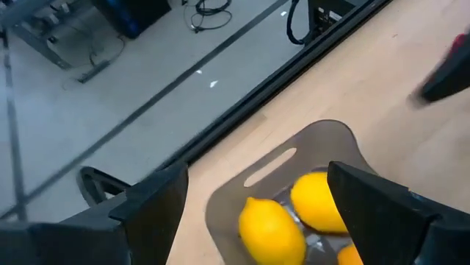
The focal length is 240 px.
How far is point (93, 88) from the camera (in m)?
1.930
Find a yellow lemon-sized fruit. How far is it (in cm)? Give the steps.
Position in the image: (272, 235)
Opposite edges: (239, 231), (300, 231)
Size in the image = 300 - 239 = 61 px
True size ≈ 5.3 cm
Depth = focal length * true size / size in the image = 240 * 5.3 / 61 = 20.9 cm
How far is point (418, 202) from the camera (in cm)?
6.7
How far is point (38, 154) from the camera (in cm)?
172.4
